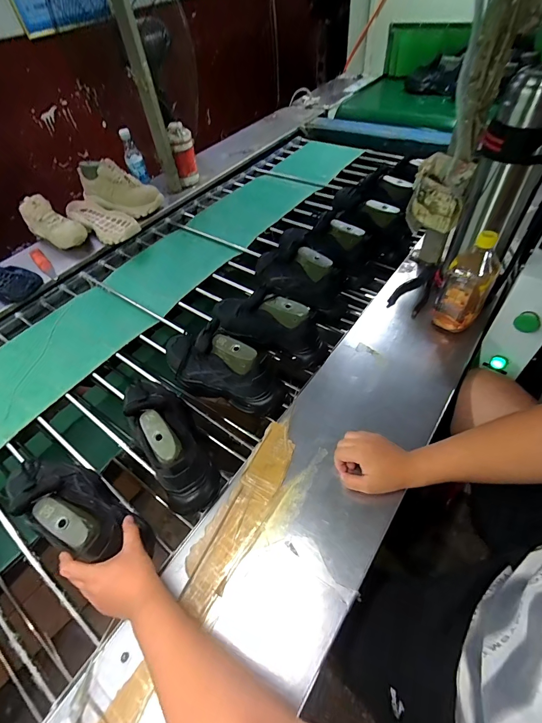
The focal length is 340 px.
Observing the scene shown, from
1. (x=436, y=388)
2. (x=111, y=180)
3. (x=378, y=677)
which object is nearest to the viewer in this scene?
(x=378, y=677)

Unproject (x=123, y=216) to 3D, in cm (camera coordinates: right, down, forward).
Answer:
(-51.3, -50.4, 118.3)

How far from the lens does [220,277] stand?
100.1cm

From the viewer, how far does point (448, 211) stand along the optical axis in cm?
72.1

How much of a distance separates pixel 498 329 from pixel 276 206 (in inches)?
35.99

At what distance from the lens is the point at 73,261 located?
111.8 cm

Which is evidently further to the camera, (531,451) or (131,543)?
(131,543)

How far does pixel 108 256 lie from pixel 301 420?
915 millimetres

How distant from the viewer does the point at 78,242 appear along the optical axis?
111.2 cm

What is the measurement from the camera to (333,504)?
0.526 metres

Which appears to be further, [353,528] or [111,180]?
[111,180]

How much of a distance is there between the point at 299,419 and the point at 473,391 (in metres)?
0.333

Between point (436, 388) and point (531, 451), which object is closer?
point (531, 451)

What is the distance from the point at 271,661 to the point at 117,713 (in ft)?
0.625

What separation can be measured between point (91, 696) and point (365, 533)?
0.403 meters

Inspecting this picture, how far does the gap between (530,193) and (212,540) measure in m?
0.791

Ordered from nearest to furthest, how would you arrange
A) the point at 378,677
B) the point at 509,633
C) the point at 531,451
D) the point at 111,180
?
1. the point at 509,633
2. the point at 531,451
3. the point at 378,677
4. the point at 111,180

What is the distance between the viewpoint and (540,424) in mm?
414

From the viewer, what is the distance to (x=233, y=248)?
110.0 cm

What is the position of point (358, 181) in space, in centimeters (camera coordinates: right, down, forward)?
(35.6, -73.0, 137.7)

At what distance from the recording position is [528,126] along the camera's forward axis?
0.536 meters

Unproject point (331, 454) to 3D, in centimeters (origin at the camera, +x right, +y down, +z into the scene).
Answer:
(10.3, 16.1, 58.5)

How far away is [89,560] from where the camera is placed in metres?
0.458
